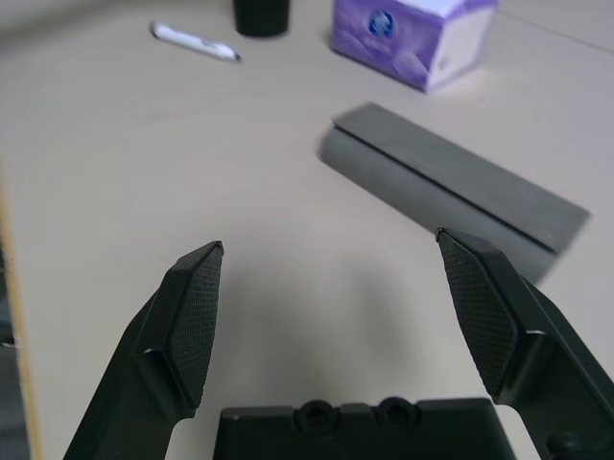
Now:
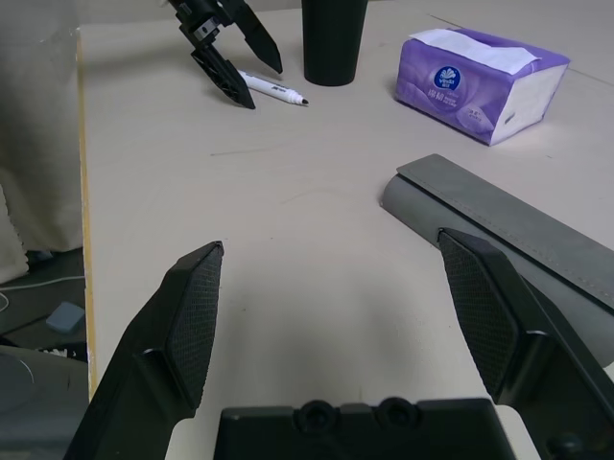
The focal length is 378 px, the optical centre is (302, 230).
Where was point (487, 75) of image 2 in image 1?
[419, 18]
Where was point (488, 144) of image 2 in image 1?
[425, 91]
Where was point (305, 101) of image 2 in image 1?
[238, 56]
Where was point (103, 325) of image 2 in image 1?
[31, 309]
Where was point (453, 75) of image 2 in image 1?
[386, 20]
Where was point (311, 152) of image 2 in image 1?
[246, 110]
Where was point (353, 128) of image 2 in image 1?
[289, 82]
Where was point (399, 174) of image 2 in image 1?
[336, 126]
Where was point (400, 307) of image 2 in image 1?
[343, 258]
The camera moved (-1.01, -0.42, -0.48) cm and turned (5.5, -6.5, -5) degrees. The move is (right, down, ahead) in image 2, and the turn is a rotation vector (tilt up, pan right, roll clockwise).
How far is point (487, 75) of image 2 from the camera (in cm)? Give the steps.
Match in image 1: (419, 18)
Lens distortion: small
With the camera's turn undone = (419, 18) rotated by (-5.5, 6.5, 5) degrees = (478, 68)
Shift in x = 478 - 487 = -9 px, too small to triangulate
Estimated depth ~ 31.4 cm
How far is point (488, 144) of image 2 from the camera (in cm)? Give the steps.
Match in image 1: (425, 91)
Lens distortion: small
With the camera's turn undone = (425, 91) rotated by (-5.5, 6.5, 5) degrees = (480, 139)
Shift in x = 480 - 488 = -8 px, too small to triangulate
Estimated depth ~ 33.8 cm
